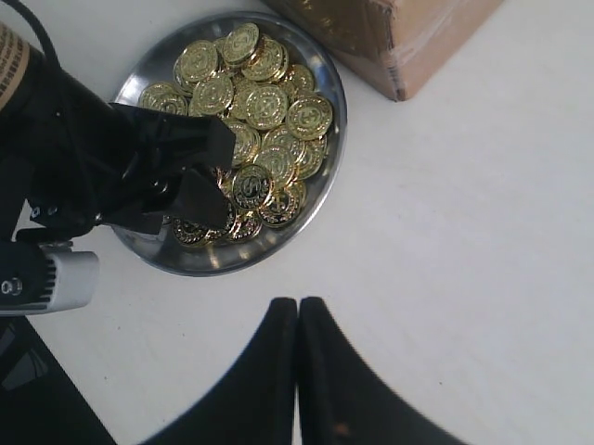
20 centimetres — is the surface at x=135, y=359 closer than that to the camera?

no

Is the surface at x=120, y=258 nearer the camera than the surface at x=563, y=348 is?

no

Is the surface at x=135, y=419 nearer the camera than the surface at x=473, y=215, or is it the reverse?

the surface at x=473, y=215

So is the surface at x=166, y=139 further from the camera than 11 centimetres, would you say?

yes

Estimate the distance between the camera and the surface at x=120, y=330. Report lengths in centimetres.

approx. 34.1 centimetres

